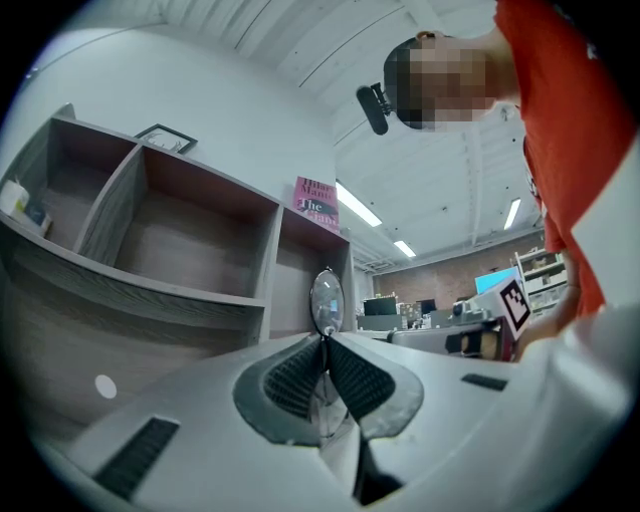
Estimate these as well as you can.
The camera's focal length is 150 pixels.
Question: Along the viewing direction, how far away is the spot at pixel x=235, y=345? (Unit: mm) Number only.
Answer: 279

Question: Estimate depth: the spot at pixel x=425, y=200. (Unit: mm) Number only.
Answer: 2297

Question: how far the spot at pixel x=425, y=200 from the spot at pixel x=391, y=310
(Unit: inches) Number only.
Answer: 79.3

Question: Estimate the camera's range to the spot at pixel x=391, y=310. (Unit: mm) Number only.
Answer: 2137

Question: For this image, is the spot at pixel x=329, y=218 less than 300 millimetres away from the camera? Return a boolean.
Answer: False

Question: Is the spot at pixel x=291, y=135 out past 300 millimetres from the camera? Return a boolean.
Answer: True

